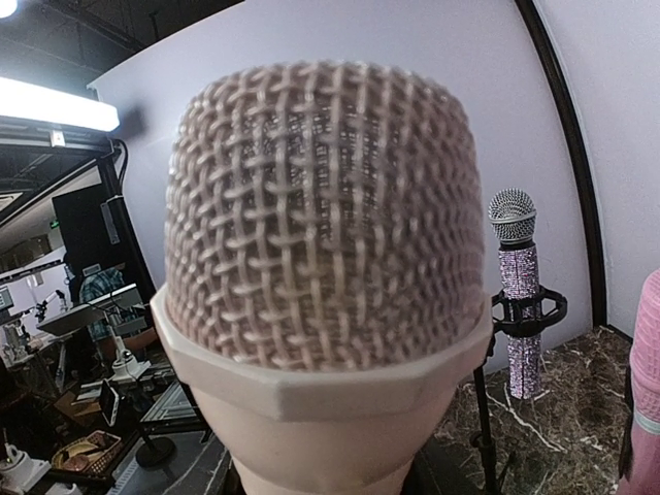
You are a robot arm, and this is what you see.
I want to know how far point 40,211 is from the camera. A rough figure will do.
167in
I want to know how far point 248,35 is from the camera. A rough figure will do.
25in
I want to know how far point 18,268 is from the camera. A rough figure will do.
123in
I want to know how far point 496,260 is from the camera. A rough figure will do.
27in
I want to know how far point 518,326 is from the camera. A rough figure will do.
12in
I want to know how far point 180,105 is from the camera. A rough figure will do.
26in
